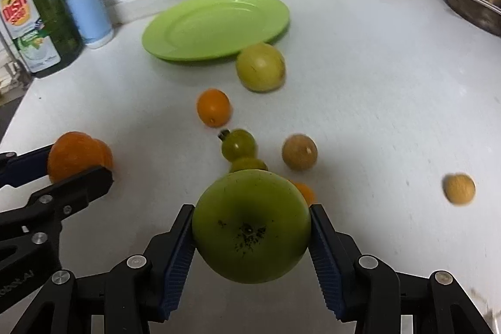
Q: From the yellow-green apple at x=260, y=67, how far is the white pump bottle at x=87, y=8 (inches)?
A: 13.0in.
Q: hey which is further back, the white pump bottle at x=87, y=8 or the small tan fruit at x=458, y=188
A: The white pump bottle.
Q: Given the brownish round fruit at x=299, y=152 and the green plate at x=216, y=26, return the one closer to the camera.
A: The brownish round fruit.
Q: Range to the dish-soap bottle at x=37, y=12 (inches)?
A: 11.5in.
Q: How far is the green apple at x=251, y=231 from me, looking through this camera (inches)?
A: 3.7in.
